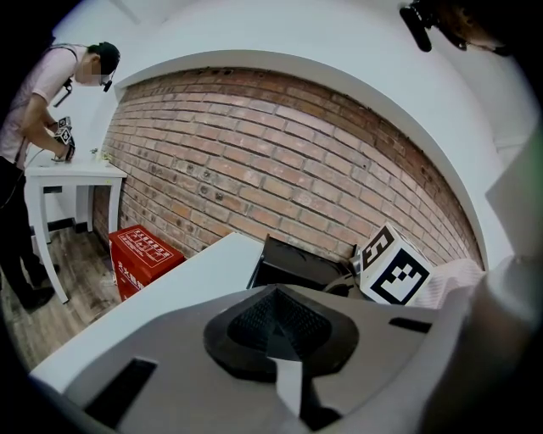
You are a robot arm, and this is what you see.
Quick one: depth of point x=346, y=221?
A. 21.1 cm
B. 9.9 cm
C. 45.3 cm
C
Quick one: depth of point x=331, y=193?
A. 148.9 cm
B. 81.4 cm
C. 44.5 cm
C
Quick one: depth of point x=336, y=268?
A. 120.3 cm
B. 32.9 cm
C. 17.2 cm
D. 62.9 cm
B
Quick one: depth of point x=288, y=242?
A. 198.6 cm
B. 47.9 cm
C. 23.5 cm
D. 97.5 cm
B
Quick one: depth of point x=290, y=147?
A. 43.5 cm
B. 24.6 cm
A
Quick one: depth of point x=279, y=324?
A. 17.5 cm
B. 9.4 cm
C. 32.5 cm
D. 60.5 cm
B
